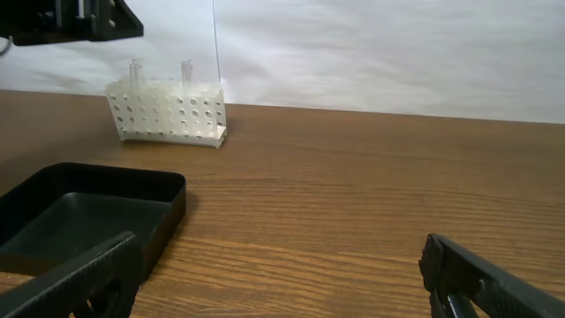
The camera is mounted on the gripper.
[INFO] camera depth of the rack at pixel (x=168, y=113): 0.457 m
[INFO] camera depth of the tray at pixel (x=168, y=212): 0.291 m
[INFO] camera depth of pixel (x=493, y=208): 0.367 m
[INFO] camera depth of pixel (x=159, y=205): 0.358 m
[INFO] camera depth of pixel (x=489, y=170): 0.439 m
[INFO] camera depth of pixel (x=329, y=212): 0.358 m
